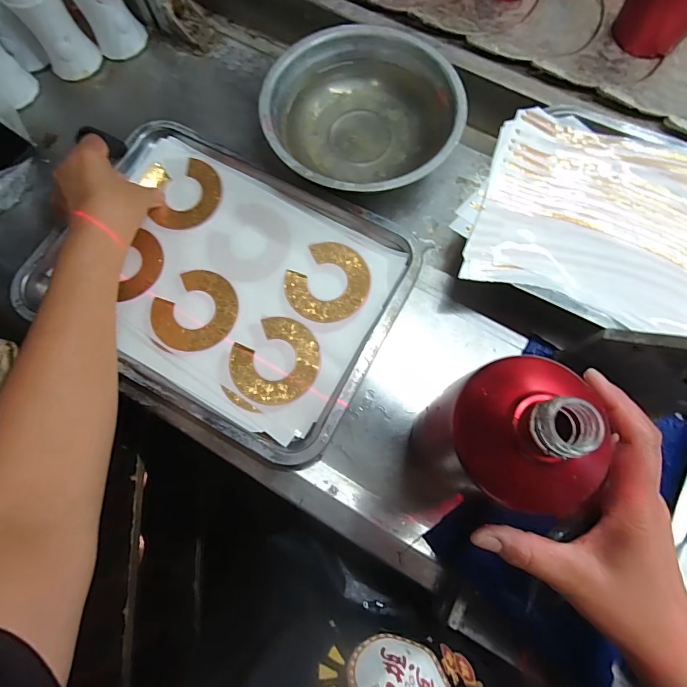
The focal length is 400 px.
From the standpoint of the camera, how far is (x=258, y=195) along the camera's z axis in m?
0.425

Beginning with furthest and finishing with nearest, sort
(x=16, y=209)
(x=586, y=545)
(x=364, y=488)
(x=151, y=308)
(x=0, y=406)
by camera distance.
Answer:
(x=16, y=209)
(x=151, y=308)
(x=364, y=488)
(x=0, y=406)
(x=586, y=545)

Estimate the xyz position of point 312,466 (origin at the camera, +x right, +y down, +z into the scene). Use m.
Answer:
(-0.027, 0.109, 0.356)

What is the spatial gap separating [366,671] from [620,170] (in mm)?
454

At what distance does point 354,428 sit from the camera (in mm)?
372

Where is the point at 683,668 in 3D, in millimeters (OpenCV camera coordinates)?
(177, 169, 210)

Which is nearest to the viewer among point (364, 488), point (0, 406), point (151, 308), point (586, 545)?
point (586, 545)

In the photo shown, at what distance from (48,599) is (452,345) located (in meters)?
0.351

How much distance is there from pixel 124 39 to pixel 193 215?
0.252 meters

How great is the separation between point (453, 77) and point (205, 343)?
36.9cm

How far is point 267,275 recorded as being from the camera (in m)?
0.410

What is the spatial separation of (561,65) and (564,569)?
0.498 m

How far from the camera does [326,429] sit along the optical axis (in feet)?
1.158

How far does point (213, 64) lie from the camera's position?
493 millimetres

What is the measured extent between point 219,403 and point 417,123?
36.7 cm

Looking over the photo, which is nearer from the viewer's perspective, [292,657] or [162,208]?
[292,657]

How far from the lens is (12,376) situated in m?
0.276

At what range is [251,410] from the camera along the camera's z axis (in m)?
0.367

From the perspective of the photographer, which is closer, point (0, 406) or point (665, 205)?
point (0, 406)

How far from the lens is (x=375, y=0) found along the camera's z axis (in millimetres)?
475

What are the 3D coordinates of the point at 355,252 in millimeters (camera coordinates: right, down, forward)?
(13, -93, 412)

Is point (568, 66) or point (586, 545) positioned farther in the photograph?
point (568, 66)

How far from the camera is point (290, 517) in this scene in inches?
14.62
